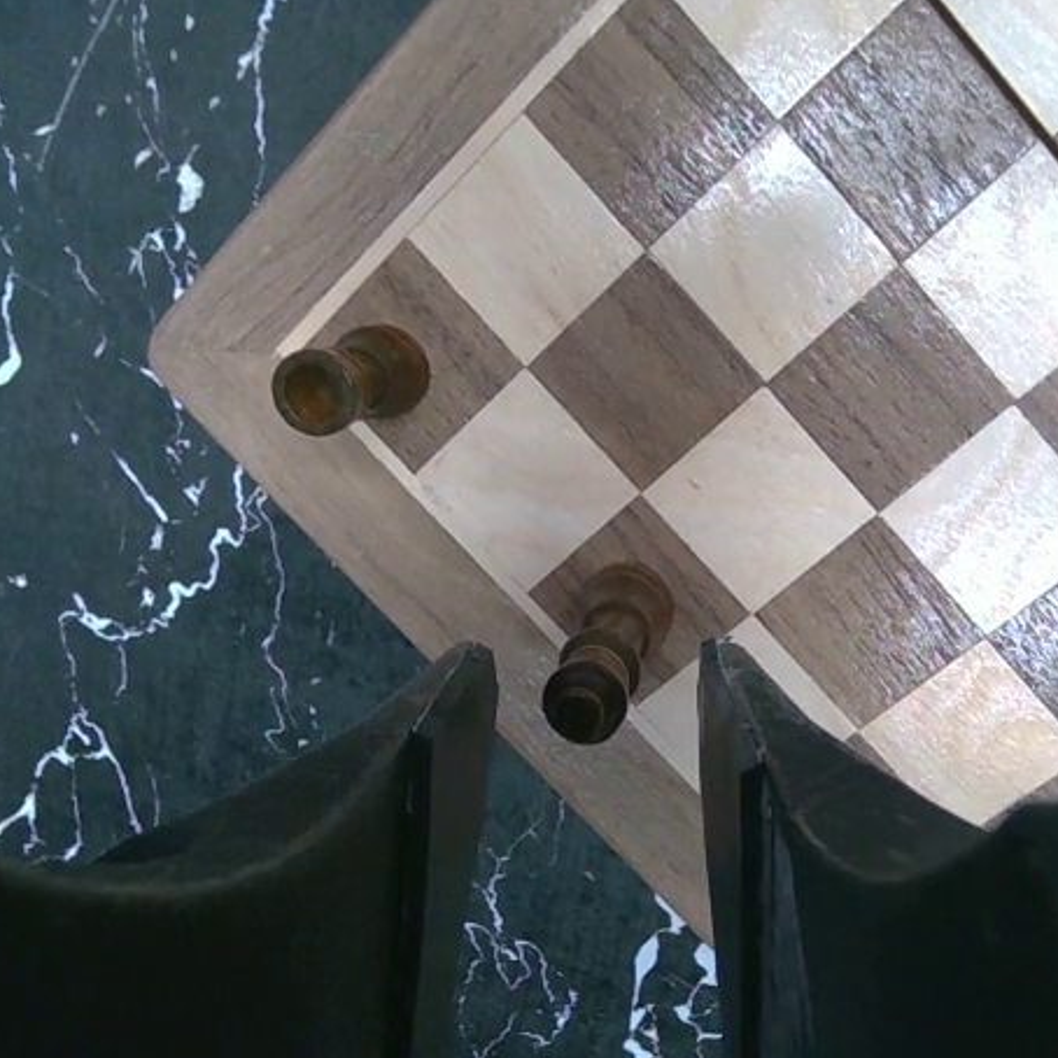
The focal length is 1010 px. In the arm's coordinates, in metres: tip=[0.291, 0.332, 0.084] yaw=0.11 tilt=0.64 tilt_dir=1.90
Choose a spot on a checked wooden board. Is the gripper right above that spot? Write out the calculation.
Checked wooden board: at (1028, 315)
Where the gripper would land: (598, 650)
Gap right in the image ≈ 0.067 m
Gap up in the image ≈ 0.050 m
Image right, in the arm's axes = (cos(yaw), sin(yaw)) = (cos(0.11), sin(0.11)) = (0.994, 0.110)
Image up, in the arm's axes = (-sin(yaw), cos(yaw)) = (-0.110, 0.994)
Move = gap right * image right + gap up * image up = 0.067 * (0.994, 0.110) + 0.050 * (-0.110, 0.994) = (0.061, 0.057) m
Goal = tip + move = (0.291, 0.332) + (0.061, 0.057) = (0.352, 0.389) m
Distance to move = sqrt(0.061^2 + 0.057^2) = 0.083 m
Lined up (within 0.02 m)? 0.083 >= 0.02, so no
